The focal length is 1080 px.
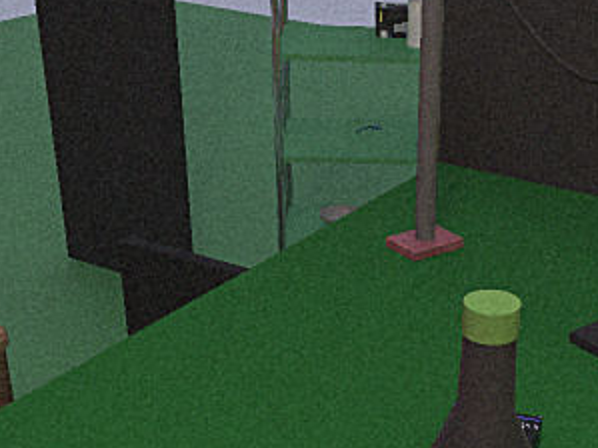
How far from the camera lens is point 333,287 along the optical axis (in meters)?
1.27

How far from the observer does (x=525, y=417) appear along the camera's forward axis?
3.092 feet

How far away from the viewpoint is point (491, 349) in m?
0.54

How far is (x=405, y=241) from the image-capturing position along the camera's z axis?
4.449ft

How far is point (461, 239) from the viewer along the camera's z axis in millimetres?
1364

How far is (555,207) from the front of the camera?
1.50 m
